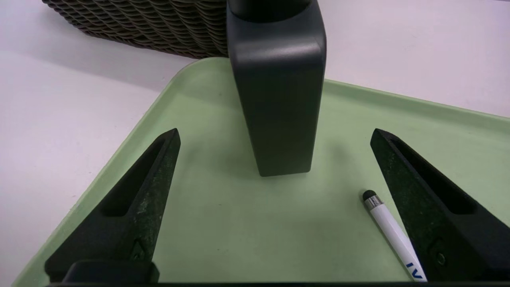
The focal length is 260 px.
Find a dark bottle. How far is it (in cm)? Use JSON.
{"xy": [275, 27], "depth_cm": 9.2}
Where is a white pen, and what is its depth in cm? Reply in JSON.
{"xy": [399, 240], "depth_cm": 13.9}
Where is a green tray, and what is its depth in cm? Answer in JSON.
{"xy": [279, 228], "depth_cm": 15.6}
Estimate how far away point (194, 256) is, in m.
0.153
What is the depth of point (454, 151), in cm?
17.1
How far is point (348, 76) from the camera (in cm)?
21.8
